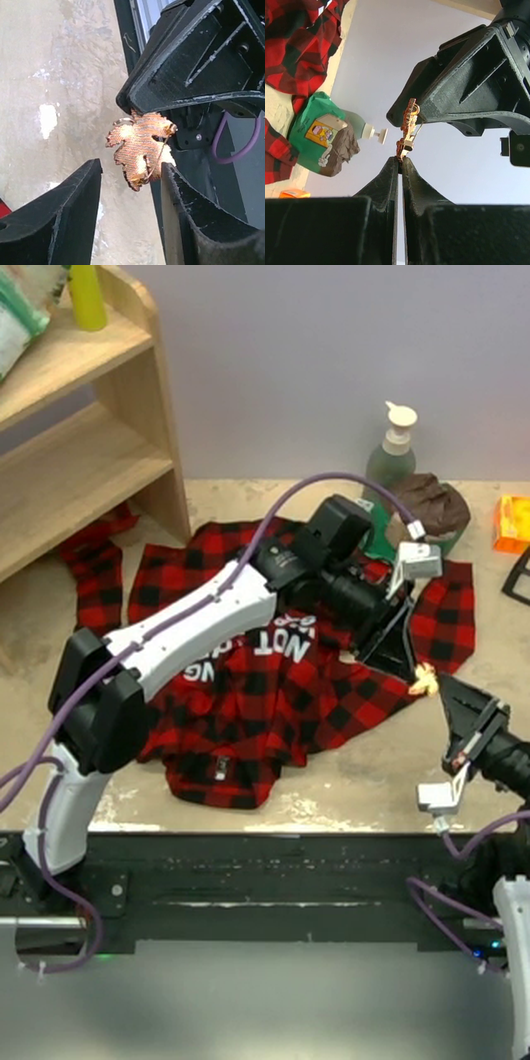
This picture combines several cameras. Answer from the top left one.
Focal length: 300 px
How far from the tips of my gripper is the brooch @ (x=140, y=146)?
1.2 centimeters

